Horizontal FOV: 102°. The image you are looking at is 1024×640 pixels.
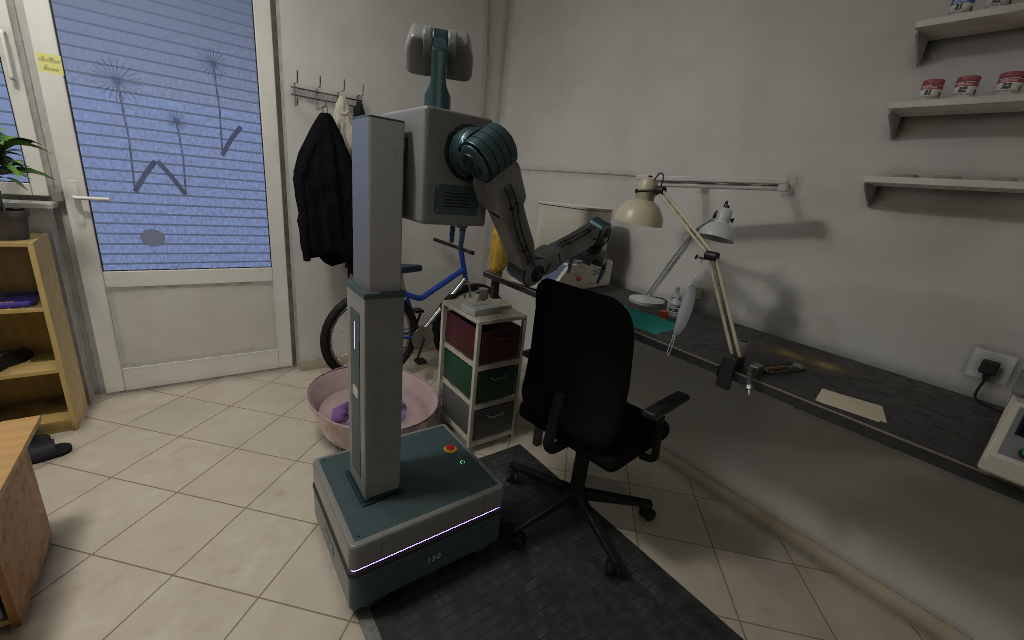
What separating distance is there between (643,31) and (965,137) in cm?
130.2

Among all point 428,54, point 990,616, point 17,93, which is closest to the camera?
point 428,54

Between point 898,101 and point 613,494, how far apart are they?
5.273 feet

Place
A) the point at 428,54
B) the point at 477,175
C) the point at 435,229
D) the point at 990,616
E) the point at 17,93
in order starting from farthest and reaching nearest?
the point at 435,229
the point at 17,93
the point at 990,616
the point at 428,54
the point at 477,175

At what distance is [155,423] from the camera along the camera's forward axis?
195.9cm

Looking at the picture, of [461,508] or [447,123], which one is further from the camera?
[461,508]

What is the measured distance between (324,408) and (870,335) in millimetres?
2255

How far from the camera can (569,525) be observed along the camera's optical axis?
5.313 feet

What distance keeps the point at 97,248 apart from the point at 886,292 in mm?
3193

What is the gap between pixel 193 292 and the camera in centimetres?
222.2

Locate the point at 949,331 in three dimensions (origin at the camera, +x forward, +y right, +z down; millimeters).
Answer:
(1239, 1293, 34)

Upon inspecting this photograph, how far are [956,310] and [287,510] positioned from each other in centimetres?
227.3

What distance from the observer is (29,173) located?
1.758 m

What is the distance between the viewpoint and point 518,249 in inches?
46.34

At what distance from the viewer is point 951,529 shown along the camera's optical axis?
1.279 meters

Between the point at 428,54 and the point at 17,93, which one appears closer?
the point at 428,54

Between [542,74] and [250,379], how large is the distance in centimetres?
248.3

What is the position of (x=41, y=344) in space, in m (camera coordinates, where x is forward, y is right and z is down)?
(1.871, -2.099, 0.109)

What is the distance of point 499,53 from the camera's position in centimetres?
273.2

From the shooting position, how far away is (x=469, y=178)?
1074 mm

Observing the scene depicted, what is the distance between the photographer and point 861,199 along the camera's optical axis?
4.496 feet

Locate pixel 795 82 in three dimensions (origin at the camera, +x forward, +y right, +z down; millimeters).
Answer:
(1483, 1003, -840)

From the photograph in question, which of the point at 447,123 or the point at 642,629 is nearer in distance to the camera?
the point at 447,123
